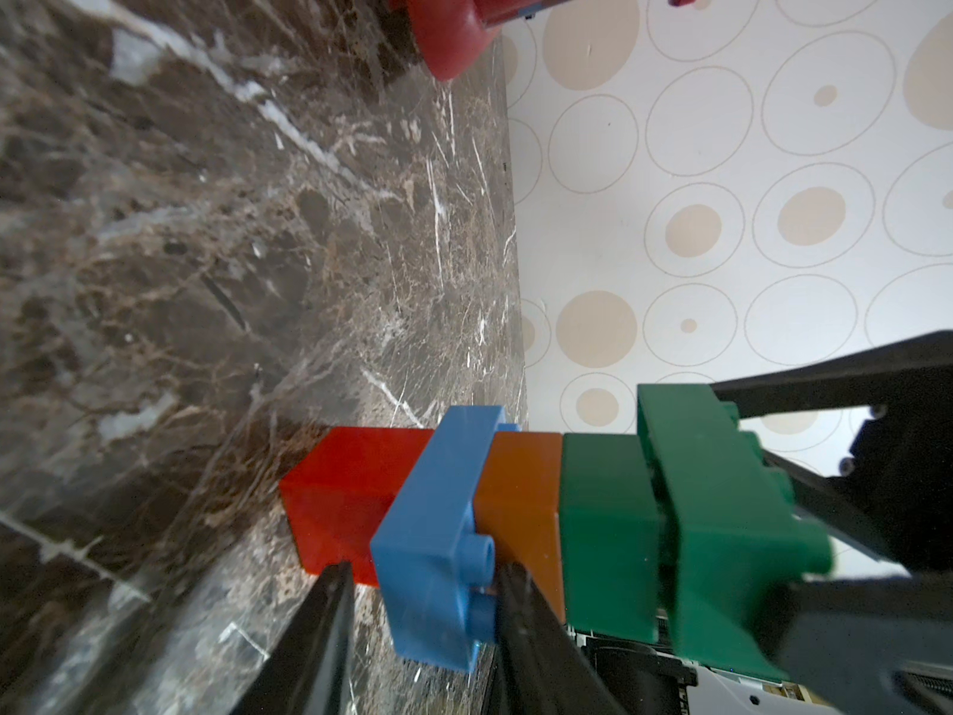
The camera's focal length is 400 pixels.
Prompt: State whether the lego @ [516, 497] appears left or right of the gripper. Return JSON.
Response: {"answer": "right"}

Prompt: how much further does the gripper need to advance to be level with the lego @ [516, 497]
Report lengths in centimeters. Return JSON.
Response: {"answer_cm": 0.6}

